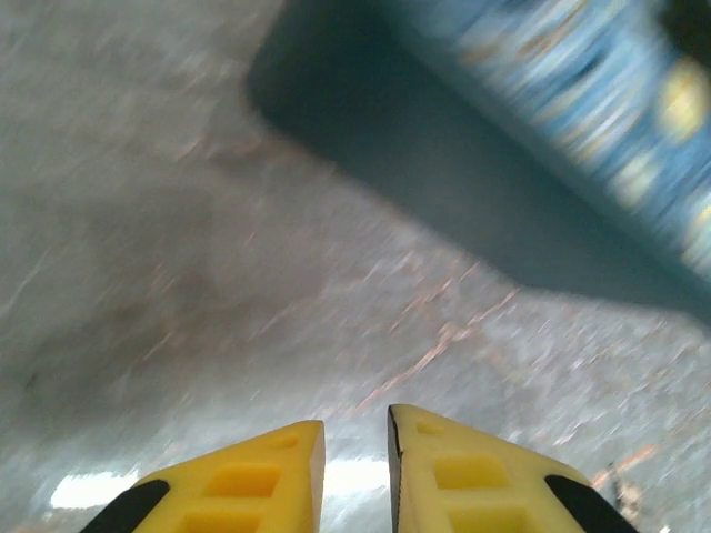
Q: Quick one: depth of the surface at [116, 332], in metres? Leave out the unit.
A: 0.106
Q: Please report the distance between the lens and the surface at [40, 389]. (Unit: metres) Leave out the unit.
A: 0.101
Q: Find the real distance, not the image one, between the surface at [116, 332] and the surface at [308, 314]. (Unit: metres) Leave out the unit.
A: 0.050
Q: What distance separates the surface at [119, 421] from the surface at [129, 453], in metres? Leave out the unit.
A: 0.009
